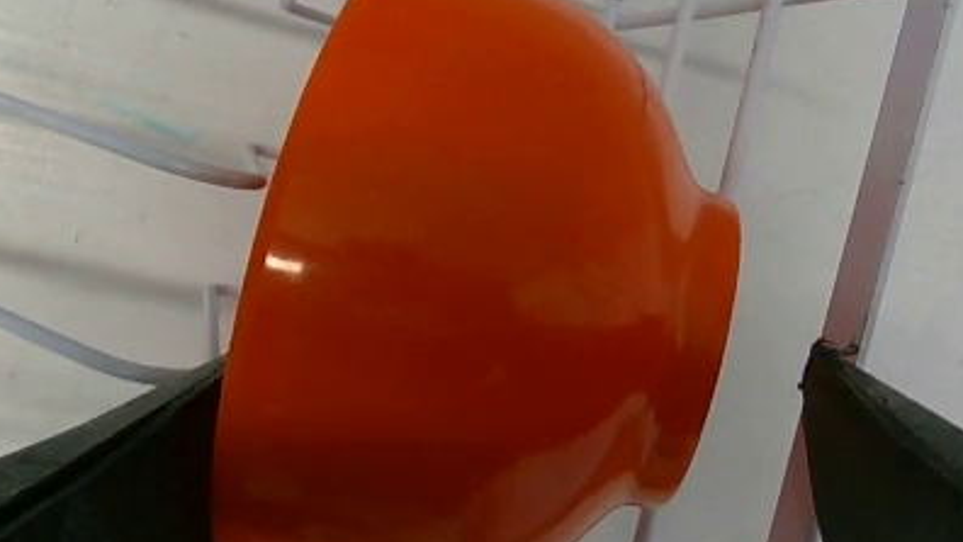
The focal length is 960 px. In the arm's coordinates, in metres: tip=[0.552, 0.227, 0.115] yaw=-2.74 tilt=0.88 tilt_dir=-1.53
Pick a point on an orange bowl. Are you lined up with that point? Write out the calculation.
Orange bowl: at (472, 314)
Spot straight below the gripper: (529, 375)
Offset right in the picture ≈ -0.018 m
Offset up in the picture ≈ 0.015 m
Picture right, in the arm's axes = (cos(yaw), sin(yaw)) = (cos(-2.74), sin(-2.74)) = (-0.920, -0.391)
Picture up, in the arm's axes = (-sin(yaw), cos(yaw)) = (0.391, -0.920)
Move = offset right · picture right + offset up · picture up = -0.018 · (-0.920, -0.391) + 0.015 · (0.391, -0.920) = (0.022, -0.007) m
New position = tip + move = (0.552, 0.227) + (0.022, -0.007) = (0.574, 0.220) m
Distance to move = √(0.022² + (-0.007)²) = 0.023 m
Lined up (within 0.02 m)? 0.023 ≥ 0.02, so no
